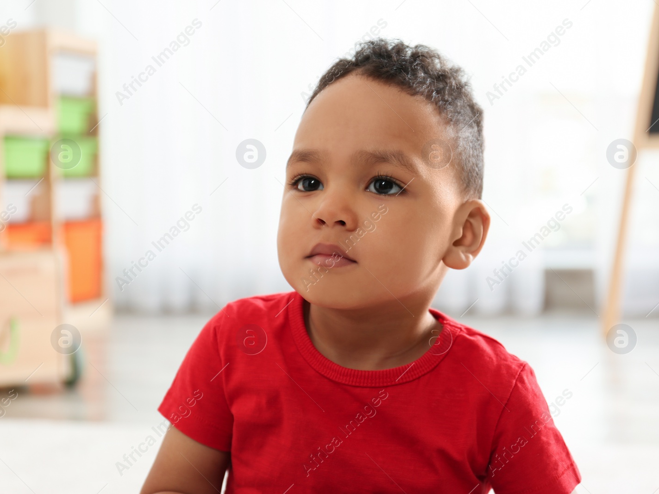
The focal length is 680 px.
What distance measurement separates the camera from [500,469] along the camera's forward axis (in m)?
0.71

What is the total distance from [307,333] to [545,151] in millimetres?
2305

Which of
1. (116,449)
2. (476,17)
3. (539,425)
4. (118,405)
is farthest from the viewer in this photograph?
(476,17)

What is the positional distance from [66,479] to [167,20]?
2223mm

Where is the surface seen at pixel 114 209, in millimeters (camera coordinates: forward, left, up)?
(3064, 958, 165)

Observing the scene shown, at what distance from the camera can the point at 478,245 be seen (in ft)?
2.59

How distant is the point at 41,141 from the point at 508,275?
1.83m

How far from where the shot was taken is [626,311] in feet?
8.76

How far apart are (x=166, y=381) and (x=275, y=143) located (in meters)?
1.20

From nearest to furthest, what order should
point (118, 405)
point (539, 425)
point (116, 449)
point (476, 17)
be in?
point (539, 425) → point (116, 449) → point (118, 405) → point (476, 17)

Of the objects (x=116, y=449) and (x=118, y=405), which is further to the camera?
(x=118, y=405)

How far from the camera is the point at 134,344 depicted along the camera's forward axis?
7.83ft

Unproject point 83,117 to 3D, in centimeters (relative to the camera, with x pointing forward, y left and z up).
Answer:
(278, 99, 52)

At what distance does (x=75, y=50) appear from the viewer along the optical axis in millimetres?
2635

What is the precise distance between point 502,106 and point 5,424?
206 cm

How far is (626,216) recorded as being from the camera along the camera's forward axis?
2.18m

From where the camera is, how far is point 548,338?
237 centimetres

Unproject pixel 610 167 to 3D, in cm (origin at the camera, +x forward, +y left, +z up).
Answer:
(260, -108, 30)

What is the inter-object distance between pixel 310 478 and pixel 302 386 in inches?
3.7

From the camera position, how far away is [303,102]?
9.42ft

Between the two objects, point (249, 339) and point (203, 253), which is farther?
point (203, 253)

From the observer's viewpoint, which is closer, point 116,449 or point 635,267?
point 116,449

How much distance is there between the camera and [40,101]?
95.5 inches
